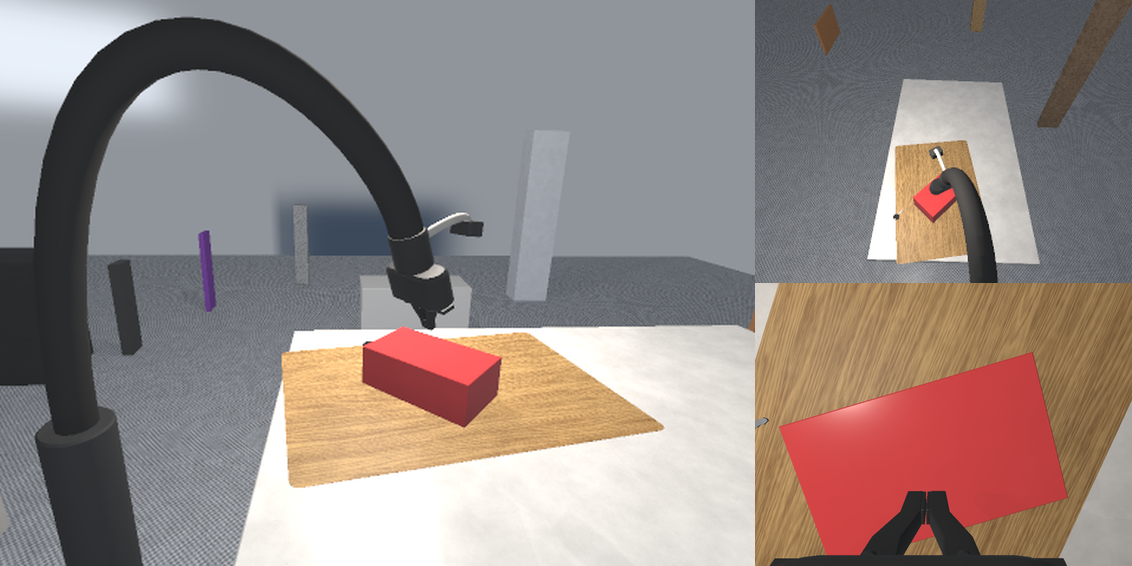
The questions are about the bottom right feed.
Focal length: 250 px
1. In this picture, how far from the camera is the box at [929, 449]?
about 18.9 centimeters
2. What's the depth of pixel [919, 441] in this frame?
about 18.8 centimeters
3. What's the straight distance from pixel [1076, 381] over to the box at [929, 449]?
about 17.2 centimeters
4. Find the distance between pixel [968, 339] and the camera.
about 24.8 centimeters
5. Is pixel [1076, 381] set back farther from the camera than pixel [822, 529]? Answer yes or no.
yes
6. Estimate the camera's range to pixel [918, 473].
about 19.1 centimeters
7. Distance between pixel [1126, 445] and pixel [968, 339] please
about 19.9 centimeters
